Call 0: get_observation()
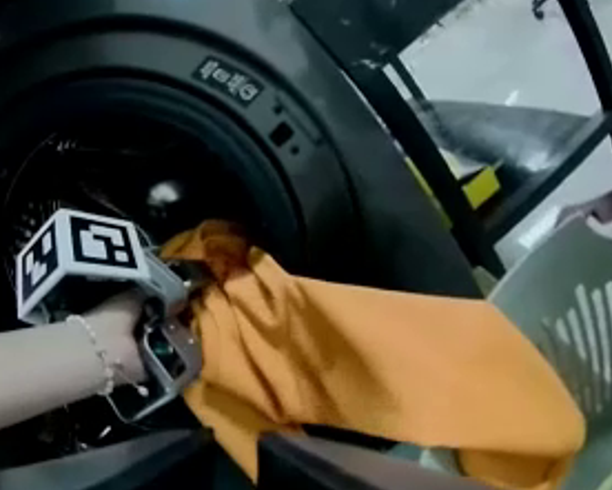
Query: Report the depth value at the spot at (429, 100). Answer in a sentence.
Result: In this image, the depth of the spot at (429, 100) is roughly 47.9 in.
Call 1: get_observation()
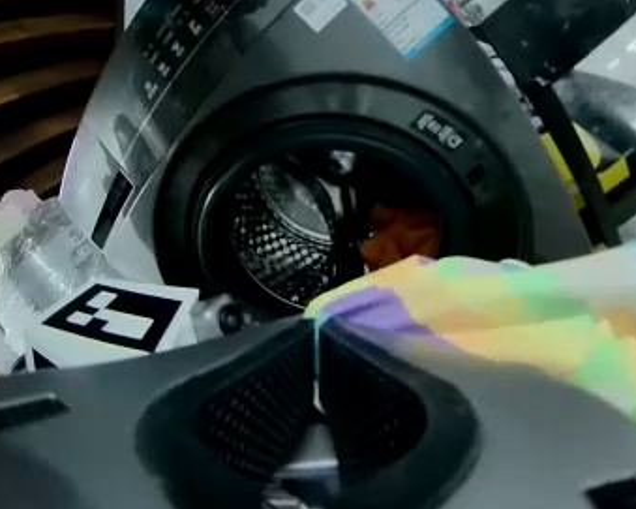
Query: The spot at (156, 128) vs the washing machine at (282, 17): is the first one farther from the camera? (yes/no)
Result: Yes.
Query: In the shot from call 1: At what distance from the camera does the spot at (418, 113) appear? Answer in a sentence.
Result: The image puts the spot at (418, 113) at a depth of 9.4 in.
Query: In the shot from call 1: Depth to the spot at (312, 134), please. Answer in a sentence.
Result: The spot at (312, 134) appears at a camera distance of 10.5 in.
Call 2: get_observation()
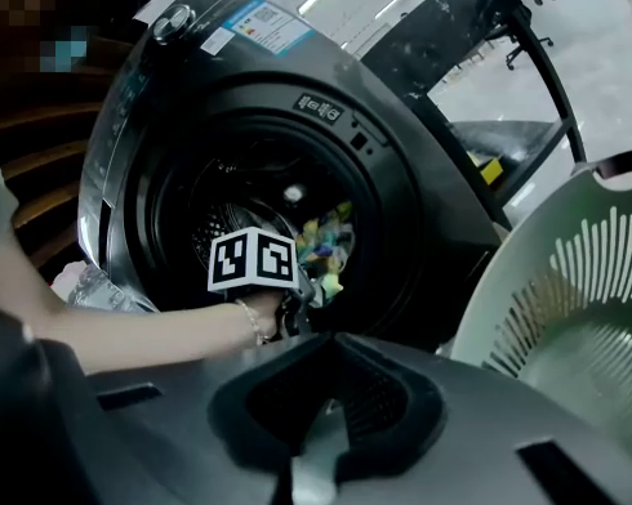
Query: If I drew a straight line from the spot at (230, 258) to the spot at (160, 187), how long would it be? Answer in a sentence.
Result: The estimated distance from the spot at (160, 187) to the spot at (230, 258) is 6.7 in.
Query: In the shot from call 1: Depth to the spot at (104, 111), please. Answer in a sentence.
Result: The estimated depth of the spot at (104, 111) from the camera is 10.5 in.
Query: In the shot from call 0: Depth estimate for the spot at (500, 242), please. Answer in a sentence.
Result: In camera coordinates, the spot at (500, 242) has a depth of 24.6 in.
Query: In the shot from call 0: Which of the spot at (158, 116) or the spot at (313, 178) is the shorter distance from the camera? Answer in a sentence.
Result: Comparing the spot at (158, 116) and the spot at (313, 178), the smaller distance from the camera belongs to the spot at (158, 116).
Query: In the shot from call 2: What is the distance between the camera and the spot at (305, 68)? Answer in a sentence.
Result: The spot at (305, 68) is at a depth of 6.8 in.
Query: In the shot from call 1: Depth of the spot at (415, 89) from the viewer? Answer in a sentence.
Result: The spot at (415, 89) lies at roughly 8.6 in from the camera.
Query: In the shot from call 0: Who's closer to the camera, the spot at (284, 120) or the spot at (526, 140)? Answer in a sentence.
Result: Between the spot at (284, 120) and the spot at (526, 140), the one more in the foreground is the spot at (284, 120).
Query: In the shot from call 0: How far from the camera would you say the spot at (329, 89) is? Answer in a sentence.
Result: The camera depth at the spot at (329, 89) is 11.7 in.
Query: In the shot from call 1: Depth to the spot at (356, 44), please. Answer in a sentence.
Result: Looking through the camera, the spot at (356, 44) is about 7.8 in away.
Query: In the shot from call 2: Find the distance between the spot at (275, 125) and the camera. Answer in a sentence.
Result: Looking through the camera, the spot at (275, 125) is about 8.4 in away.
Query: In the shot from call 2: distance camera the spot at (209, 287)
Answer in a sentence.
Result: The spot at (209, 287) appears at a camera distance of 8.5 in.
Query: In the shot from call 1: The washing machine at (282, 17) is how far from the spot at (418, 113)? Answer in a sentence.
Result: Measured point to point, the spot at (418, 113) and the washing machine at (282, 17) are 6.3 in apart.
